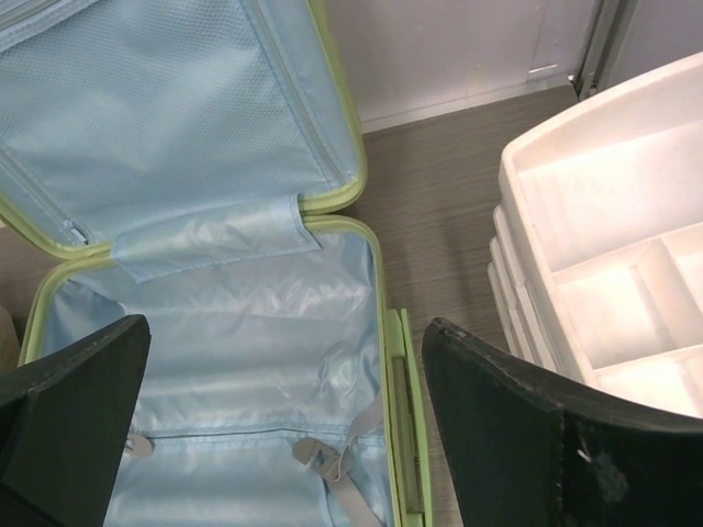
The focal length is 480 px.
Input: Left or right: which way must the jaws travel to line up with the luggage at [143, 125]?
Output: left
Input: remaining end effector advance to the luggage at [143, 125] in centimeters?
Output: 32.3 centimeters
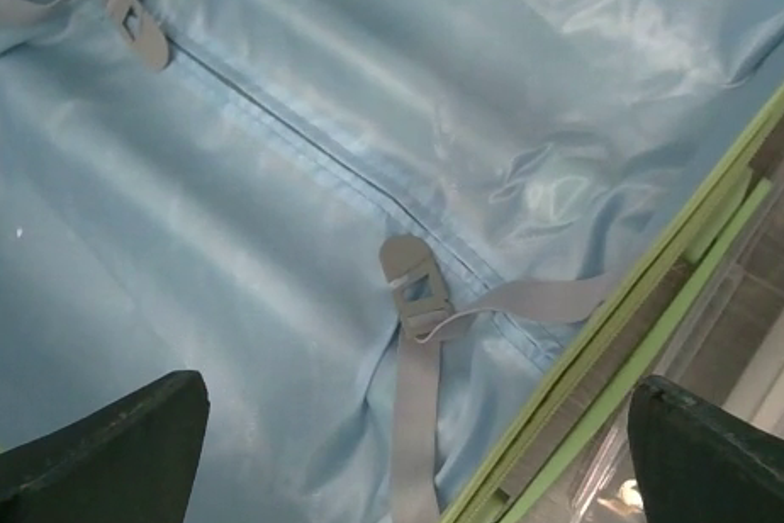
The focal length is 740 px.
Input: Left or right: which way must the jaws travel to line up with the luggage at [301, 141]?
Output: left
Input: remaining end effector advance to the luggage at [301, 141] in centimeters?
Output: 27.1 centimeters
